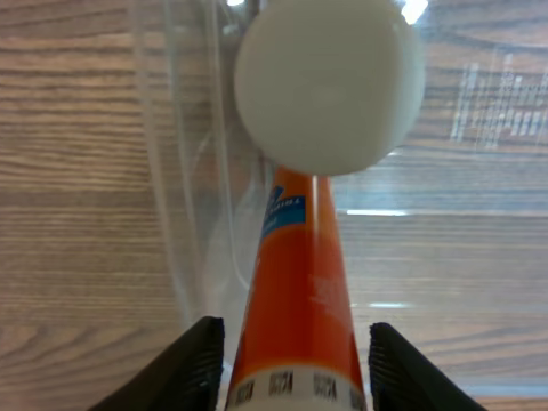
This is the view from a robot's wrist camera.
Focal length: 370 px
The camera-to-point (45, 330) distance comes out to 23.9 centimeters.
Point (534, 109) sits 16.2 centimeters from the camera.
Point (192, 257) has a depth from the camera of 20.8 centimeters.
